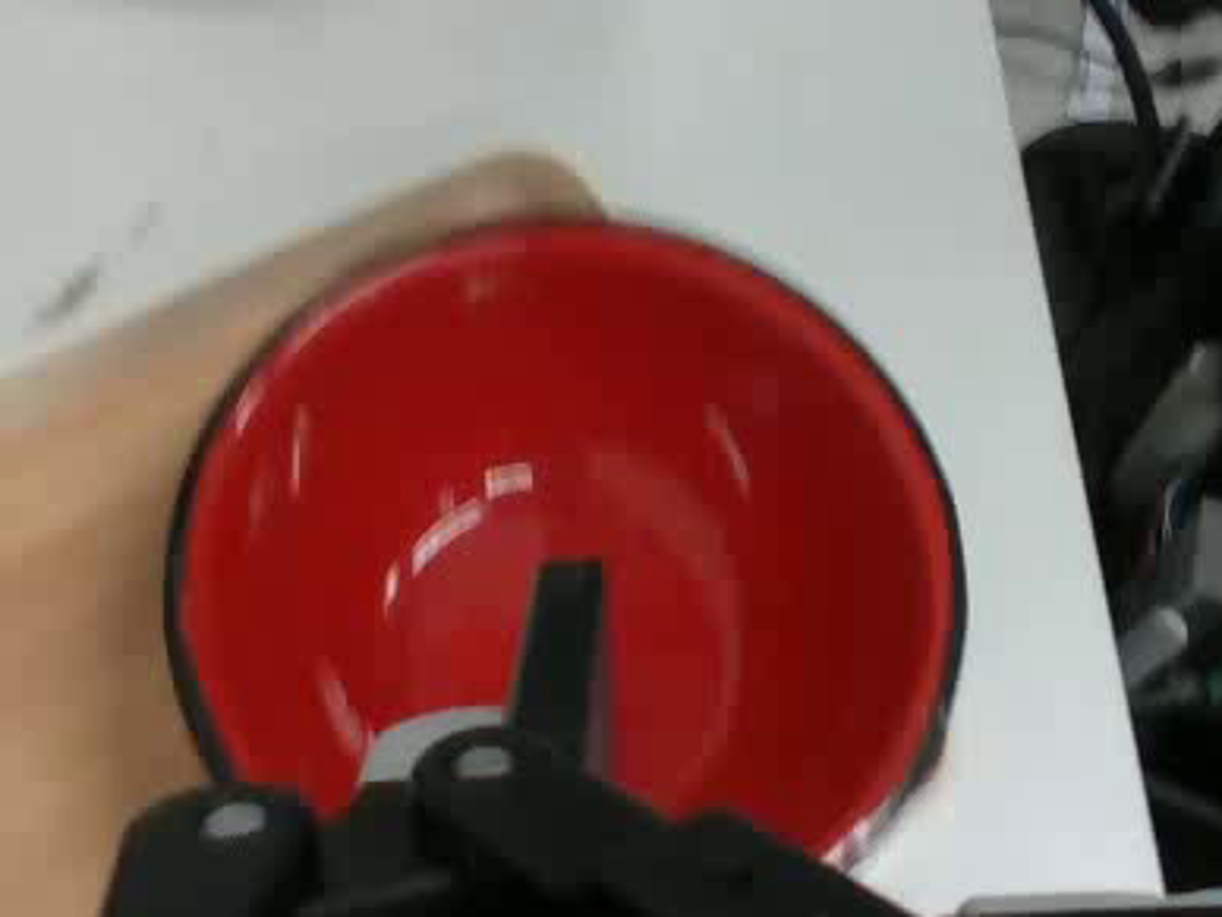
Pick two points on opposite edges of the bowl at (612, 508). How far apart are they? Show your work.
Actual size ≈ 15.8 cm
Opposite edges: (188, 490), (957, 559)
Size in pixels = √((957 − 188)² + (559 − 490)²) = 772 px
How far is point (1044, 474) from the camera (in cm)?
46.4
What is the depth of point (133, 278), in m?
0.448
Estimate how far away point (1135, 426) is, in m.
0.896
